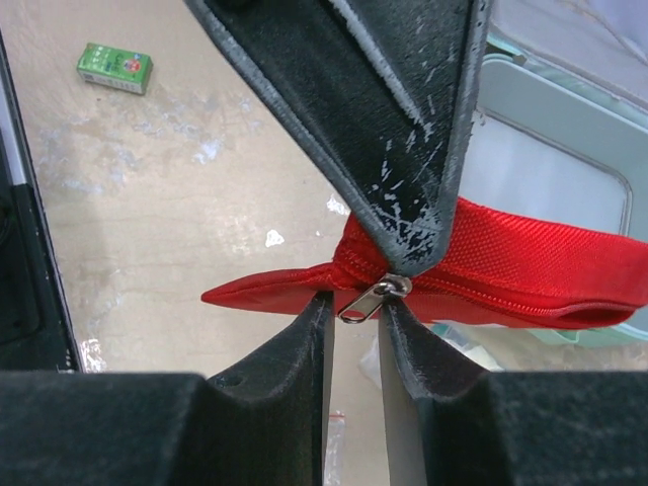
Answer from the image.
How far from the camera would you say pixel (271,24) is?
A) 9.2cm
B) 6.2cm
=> A
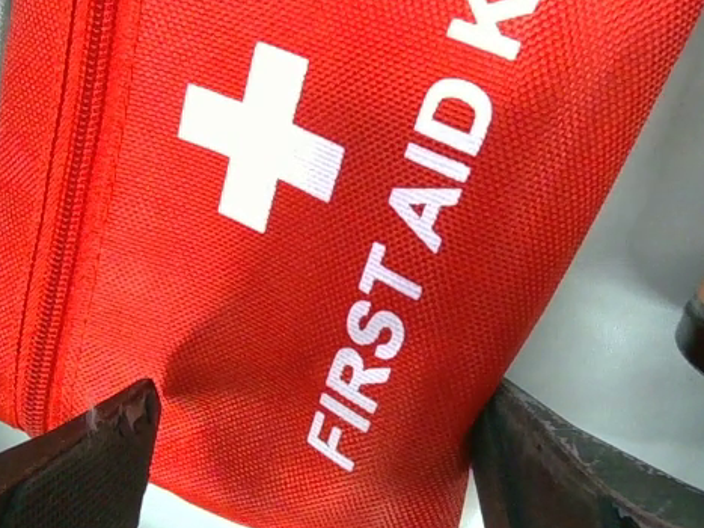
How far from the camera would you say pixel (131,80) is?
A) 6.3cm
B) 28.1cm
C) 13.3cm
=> C
